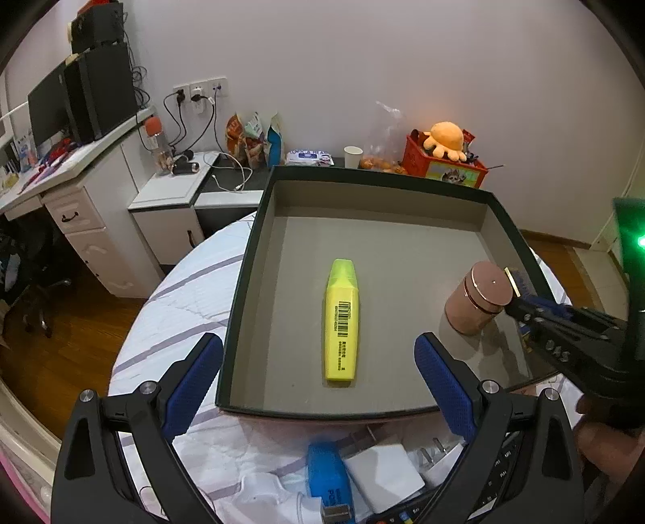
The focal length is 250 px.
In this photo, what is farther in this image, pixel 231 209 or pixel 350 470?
pixel 231 209

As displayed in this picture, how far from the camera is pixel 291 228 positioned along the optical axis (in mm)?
270

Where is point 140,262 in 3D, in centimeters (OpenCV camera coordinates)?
(-75.4, -1.3, 86.9)

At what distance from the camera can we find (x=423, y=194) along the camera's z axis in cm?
26.9

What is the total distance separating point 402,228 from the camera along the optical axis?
11.04 inches

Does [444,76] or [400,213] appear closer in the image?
[400,213]

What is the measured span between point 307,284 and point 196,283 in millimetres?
108

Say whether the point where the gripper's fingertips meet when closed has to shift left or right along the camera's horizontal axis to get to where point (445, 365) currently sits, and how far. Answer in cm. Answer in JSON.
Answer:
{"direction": "right", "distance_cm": 4.9}

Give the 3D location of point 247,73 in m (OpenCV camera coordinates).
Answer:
(-0.273, -0.755, 0.734)

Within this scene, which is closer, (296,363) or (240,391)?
(240,391)

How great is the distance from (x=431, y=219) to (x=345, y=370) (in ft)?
0.718

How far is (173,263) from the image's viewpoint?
3.330 feet

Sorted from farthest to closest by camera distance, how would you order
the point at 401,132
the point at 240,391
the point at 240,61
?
the point at 401,132, the point at 240,61, the point at 240,391

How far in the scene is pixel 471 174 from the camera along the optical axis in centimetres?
83.1

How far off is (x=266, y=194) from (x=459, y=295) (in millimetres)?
199

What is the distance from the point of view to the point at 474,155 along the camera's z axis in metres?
0.860

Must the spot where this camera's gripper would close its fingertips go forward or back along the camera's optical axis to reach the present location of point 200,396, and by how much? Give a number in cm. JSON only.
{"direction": "back", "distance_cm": 5.0}

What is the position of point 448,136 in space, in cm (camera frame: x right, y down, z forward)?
(50.6, -49.8, 76.7)

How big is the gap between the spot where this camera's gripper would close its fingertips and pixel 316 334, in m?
0.066

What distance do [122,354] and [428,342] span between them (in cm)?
24.6

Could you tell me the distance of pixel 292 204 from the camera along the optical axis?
0.926 feet

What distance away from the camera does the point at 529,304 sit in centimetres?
14.1

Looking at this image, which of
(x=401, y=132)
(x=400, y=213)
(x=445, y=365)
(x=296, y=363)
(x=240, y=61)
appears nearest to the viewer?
(x=445, y=365)

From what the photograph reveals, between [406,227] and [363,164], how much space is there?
2.571ft

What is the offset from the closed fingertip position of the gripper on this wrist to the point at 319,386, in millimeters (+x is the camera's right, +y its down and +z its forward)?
(2, 54, 36)

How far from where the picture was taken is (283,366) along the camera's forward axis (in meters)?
0.175

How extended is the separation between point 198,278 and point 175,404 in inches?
7.11
